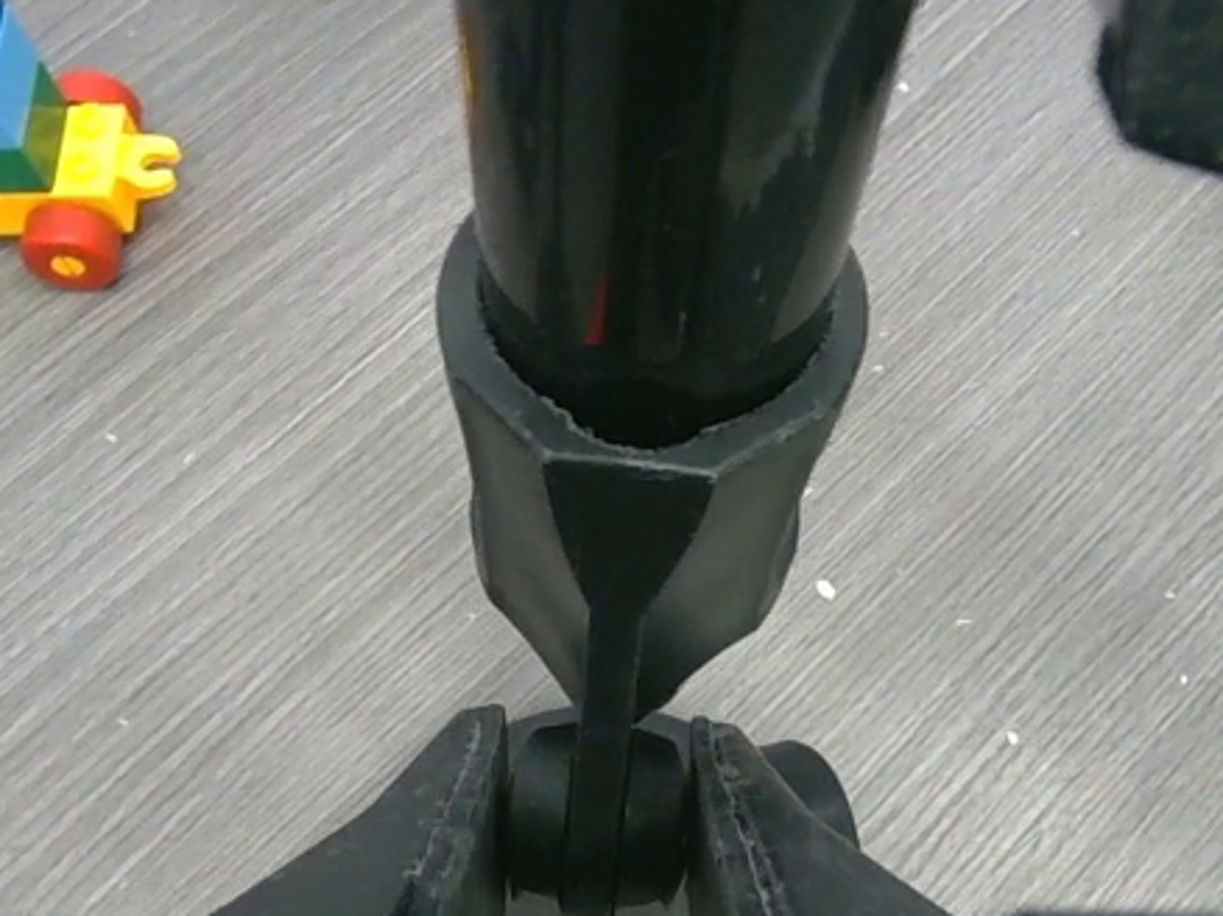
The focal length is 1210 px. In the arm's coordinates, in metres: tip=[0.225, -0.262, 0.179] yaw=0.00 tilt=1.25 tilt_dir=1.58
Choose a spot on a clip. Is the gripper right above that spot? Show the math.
Clip: pixel (657, 478)
Spot straight below the gripper: (585, 741)
Offset right in the image ≈ 0.008 m
Offset up in the image ≈ 0.008 m
Image right, in the arm's axes = (cos(yaw), sin(yaw)) = (cos(0.00), sin(0.00)) = (1.000, 0.000)
Image up, in the arm's axes = (-sin(yaw), cos(yaw)) = (0.000, 1.000)
Move = offset right · image right + offset up · image up = 0.008 · (1.000, 0.000) + 0.008 · (0.000, 1.000) = (0.008, 0.008) m
Target = tip + move = (0.225, -0.262) + (0.008, 0.008) = (0.233, -0.254) m
Length of the move = √(0.008² + 0.008²) = 0.011 m
Lined up (within 0.02 m)? 0.011 < 0.02, so yes
